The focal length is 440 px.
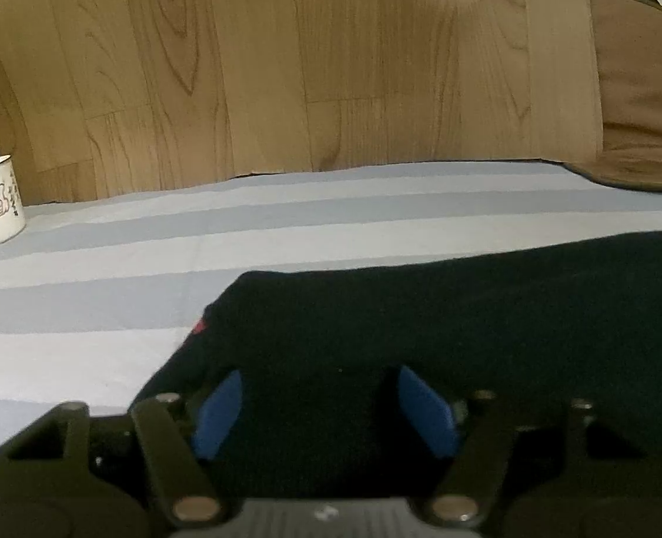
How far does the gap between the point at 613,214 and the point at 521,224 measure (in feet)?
0.341

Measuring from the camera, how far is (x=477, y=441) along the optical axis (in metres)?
0.079

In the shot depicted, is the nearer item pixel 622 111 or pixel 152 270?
pixel 152 270

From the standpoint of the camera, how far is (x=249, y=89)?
1.473 ft

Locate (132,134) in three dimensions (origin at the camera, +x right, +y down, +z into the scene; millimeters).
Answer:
(-229, -156, 457)

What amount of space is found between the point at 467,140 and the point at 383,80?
122 mm

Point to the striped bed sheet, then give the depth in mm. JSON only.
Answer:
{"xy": [80, 283], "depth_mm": 288}

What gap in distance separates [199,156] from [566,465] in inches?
19.06

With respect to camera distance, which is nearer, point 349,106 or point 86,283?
point 86,283

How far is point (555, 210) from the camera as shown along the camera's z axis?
13.43 inches

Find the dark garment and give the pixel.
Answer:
(520,336)

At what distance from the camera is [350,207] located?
0.371m

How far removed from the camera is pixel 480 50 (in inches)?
17.14

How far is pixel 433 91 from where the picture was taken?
460 mm

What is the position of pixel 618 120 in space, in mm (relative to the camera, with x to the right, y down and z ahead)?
(369, -190, 454)

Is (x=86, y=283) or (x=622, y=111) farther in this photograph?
(x=622, y=111)

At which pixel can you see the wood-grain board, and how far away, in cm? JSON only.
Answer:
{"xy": [268, 25], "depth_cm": 41.2}

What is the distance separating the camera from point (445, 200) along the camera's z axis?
373 millimetres

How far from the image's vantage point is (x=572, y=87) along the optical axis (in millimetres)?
440

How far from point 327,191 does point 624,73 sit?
0.419 meters
